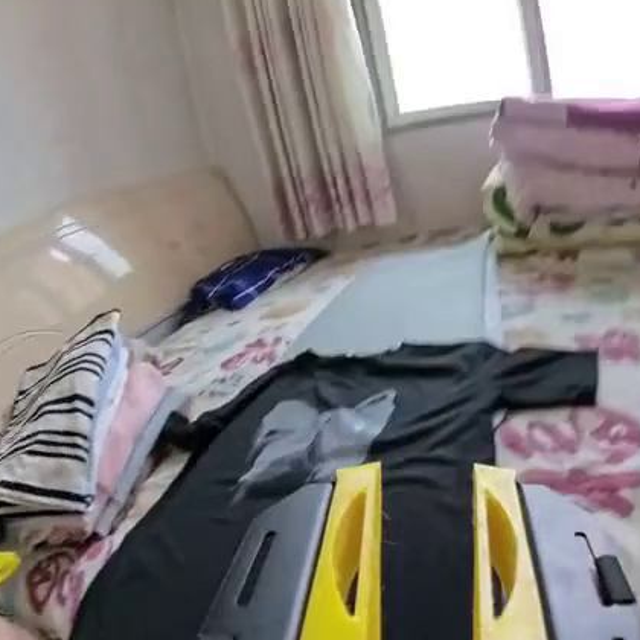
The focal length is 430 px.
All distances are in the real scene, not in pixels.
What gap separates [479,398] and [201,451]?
487mm

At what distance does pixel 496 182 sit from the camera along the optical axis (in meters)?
1.35

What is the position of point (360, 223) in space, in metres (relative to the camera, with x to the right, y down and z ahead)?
(0.177, -0.463, 2.098)

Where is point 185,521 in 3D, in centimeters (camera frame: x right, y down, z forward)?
(-20.1, 26.3, 55.3)

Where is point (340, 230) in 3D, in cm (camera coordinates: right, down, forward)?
(9.3, -45.1, 223.6)

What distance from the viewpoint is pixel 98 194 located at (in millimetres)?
1780

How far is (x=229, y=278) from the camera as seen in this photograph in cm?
189.7

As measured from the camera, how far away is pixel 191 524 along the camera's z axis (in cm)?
54.3

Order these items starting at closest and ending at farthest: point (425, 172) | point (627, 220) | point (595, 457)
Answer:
1. point (595, 457)
2. point (627, 220)
3. point (425, 172)

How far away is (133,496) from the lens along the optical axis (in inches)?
27.59

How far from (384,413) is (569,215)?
3.170 feet

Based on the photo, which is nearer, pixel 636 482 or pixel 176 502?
pixel 636 482

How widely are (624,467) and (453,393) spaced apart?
0.28 metres

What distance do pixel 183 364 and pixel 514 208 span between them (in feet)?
3.49

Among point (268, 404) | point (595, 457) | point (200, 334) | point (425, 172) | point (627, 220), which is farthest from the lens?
point (425, 172)

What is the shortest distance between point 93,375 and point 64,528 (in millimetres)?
242

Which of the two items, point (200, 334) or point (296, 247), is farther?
point (296, 247)

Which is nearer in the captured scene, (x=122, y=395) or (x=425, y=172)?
(x=122, y=395)

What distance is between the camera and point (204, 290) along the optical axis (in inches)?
72.31

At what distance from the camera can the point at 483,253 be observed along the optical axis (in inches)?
56.97

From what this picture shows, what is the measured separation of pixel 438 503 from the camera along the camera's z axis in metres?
0.43

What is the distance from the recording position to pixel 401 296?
1.20m

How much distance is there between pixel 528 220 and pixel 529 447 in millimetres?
933
